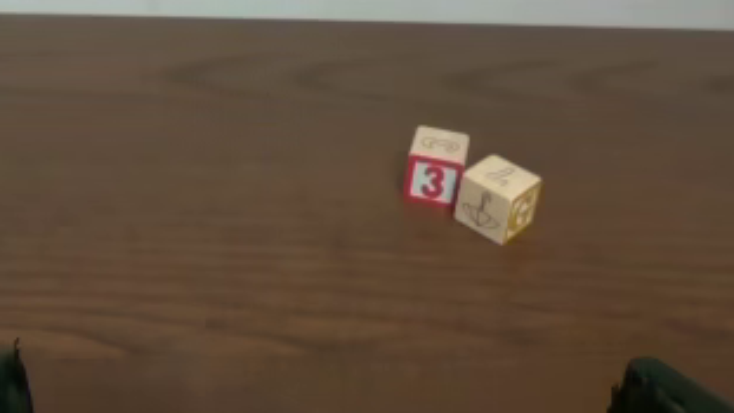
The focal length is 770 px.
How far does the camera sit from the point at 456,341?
0.34 meters

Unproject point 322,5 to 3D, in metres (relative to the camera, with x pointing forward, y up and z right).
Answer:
(0.596, 0.159, -0.036)

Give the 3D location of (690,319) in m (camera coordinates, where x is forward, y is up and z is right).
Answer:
(0.369, -0.051, 0.148)

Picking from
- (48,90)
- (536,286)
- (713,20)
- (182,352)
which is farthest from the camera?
(713,20)

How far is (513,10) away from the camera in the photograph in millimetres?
623

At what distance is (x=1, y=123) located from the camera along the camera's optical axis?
0.45 m

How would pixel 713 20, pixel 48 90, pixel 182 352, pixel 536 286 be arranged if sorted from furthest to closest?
1. pixel 713 20
2. pixel 48 90
3. pixel 536 286
4. pixel 182 352

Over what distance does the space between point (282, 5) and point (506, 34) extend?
0.599 ft

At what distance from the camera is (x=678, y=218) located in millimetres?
432

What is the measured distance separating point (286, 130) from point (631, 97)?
0.814 feet

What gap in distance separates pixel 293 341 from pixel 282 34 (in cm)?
31.4

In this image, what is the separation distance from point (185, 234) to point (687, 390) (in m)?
0.32

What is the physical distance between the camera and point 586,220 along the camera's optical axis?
422 millimetres

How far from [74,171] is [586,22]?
1.416ft

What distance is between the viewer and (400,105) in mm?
508

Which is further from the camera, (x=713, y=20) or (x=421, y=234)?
(x=713, y=20)

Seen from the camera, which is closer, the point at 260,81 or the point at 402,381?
the point at 402,381

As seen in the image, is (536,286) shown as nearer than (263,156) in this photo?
Yes

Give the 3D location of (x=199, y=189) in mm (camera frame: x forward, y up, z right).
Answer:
(413, 9, -91)

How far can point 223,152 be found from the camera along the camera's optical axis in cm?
44.5

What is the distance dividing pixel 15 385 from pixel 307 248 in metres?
0.29

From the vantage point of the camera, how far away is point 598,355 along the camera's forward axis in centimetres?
34.5

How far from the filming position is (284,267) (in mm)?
369
